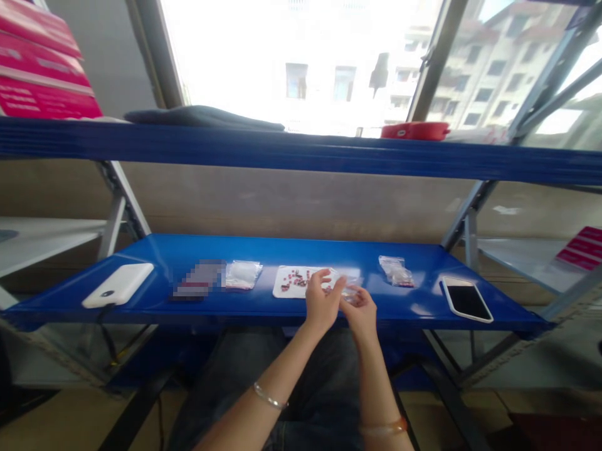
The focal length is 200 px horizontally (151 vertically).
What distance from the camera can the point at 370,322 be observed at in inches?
13.13

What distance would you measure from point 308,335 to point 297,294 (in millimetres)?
166

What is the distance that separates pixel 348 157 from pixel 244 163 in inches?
4.76

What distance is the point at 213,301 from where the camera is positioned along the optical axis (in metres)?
0.467

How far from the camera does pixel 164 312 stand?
18.25 inches

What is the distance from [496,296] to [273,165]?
0.723 m

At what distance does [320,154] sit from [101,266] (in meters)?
0.797

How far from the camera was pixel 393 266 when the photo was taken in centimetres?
54.4

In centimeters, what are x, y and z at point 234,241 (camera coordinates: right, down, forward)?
(-27.3, 8.5, 84.9)

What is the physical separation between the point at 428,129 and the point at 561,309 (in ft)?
1.912

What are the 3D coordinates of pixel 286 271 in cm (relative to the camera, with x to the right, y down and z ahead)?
(-3.8, 16.8, 55.5)

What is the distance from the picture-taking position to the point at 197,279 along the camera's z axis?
0.515 meters

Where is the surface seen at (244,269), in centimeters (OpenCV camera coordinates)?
(-15.0, 15.8, 54.6)

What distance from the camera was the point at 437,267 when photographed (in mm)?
780

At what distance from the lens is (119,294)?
0.433 meters

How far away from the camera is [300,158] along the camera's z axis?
0.231 meters

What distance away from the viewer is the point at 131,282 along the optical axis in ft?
1.560
